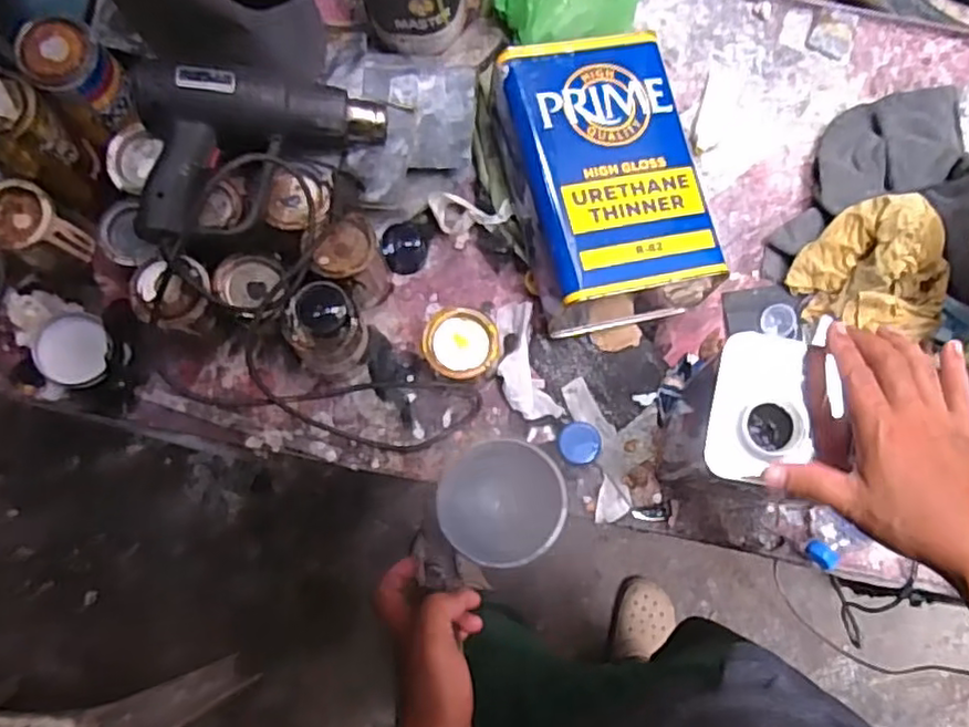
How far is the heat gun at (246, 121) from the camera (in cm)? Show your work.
Edges: (138, 115), (387, 115)
True span ~ 23.6 cm
Span in pixels = 387 - 138 = 249 px
Focal length ~ 710 px
Distance from the camera = focal length * true span / span in pixels = 710 * 23.6 / 249 = 67.3 cm
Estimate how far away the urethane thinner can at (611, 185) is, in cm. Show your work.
Edges: (566, 41), (644, 319)
True span ~ 28.8 cm
Span in pixels = sqrt((644 - 566)**2 + (319 - 41)**2) = 289 px
Distance from the camera = focal length * true span / span in pixels = 710 * 28.8 / 289 = 70.8 cm
